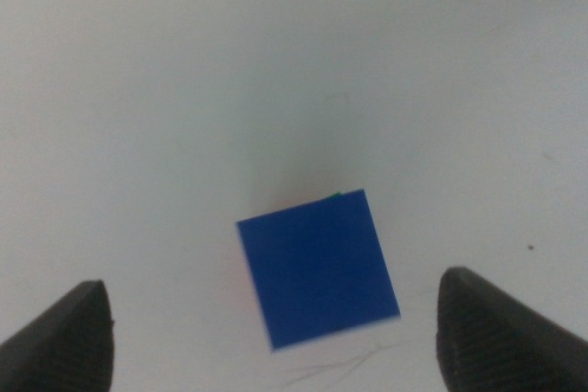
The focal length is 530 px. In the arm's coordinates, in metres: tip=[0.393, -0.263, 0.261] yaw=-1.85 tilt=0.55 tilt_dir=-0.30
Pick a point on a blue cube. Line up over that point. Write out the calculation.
Blue cube: pixel (316, 267)
Spot straight below the gripper: (278, 292)
Offset right in the image ≈ 0.015 m
Offset up in the image ≈ 0.009 m
Image right, in the arm's axes = (cos(yaw), sin(yaw)) = (cos(-1.85), sin(-1.85)) = (-0.276, -0.961)
Image up, in the arm's axes = (-sin(yaw), cos(yaw)) = (0.961, -0.276)
Move = offset right * image right + offset up * image up = 0.015 * (-0.276, -0.961) + 0.009 * (0.961, -0.276) = (0.005, -0.017) m
Goal = tip + move = (0.393, -0.263) + (0.005, -0.017) = (0.398, -0.280) m
Length of the move = sqrt(0.005^2 + (-0.017)^2) = 0.018 m
Lined up before moving (within 0.02 m)? 0.018 < 0.02, so yes
